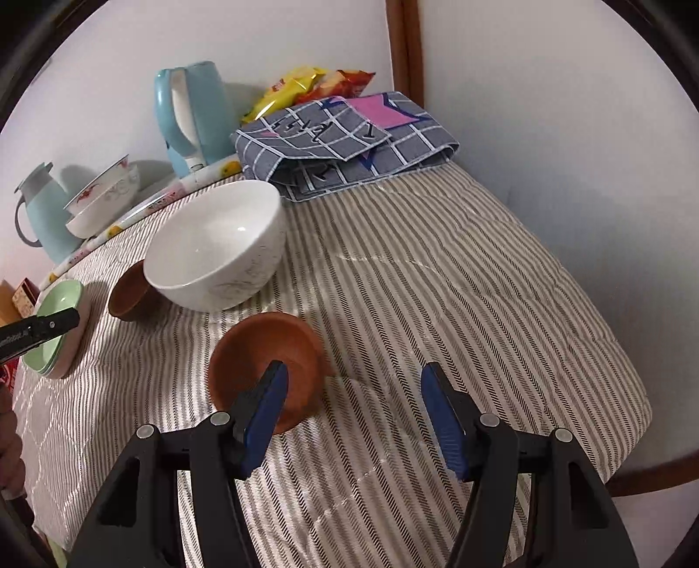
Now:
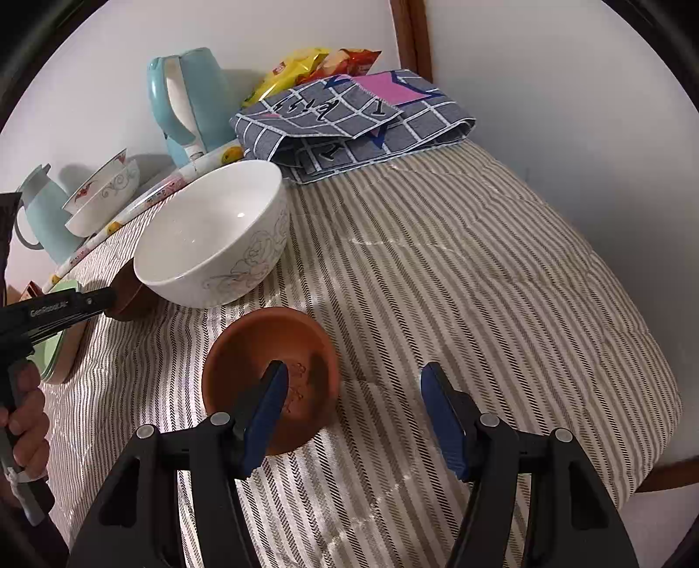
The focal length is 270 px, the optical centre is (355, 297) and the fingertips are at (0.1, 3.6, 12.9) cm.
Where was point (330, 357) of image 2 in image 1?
[318, 357]
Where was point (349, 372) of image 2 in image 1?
[334, 370]
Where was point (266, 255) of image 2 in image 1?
[265, 267]
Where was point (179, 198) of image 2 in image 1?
[185, 210]
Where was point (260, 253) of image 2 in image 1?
[259, 265]
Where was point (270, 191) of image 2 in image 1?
[269, 211]
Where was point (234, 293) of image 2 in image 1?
[235, 300]
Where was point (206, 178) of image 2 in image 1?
[208, 192]
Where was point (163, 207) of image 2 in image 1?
[167, 216]
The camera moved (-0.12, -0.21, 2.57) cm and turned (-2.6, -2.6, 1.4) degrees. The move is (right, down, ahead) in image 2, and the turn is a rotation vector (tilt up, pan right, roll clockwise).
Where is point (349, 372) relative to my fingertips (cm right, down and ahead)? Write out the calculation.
Match in image 1: (334, 370)
Lens distortion: small
With the camera's turn undone = (334, 370) rotated by (2.6, 2.6, -1.4) degrees = (348, 357)
Parallax in y = 357 - 372 = -15 px
Pixels from centre = 357 - 297 = 60 px
Depth = (focal length * move down - pixels from centre * move ahead) / parallax = (270 * (-0.21) - 60 * 2.57) / (-15) = (-56.7 - 154.2) / (-15) = -210.9 / (-15) = 14.1 cm
Right of the camera: about -0.3 cm
Down from the camera: about 4.1 cm
From the fingertips = (right, down, depth) - fingertips = (-0.3, 4.1, 14.1) - (0.1, 3.6, 12.9) = (-0.4, 0.5, 1.2) cm
Between the fingers? maybe
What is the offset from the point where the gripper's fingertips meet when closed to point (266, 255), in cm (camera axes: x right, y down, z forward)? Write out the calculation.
Match in image 1: (265, 267)
Lens distortion: small
With the camera's turn undone = (265, 267) rotated by (2.6, 2.6, -1.4) degrees = (277, 257)
Parallax in x = 277 - 266 = 11 px
Pixels from centre = 277 - 355 = -78 px
Depth = (focal length * move right - pixels from centre * move ahead) / parallax = (270 * (-0.12) - (-78) * 2.57) / 11 = (-32.4 - (-200.46)) / 11 = 168.06 / 11 = 15.3 cm
Right of the camera: about -5.3 cm
Down from the camera: about -2.5 cm
From the fingertips = (right, down, depth) - fingertips = (-5.3, -2.5, 15.3) - (0.1, 3.6, 12.9) = (-5.4, -6.1, 2.4) cm
Between the fingers? no
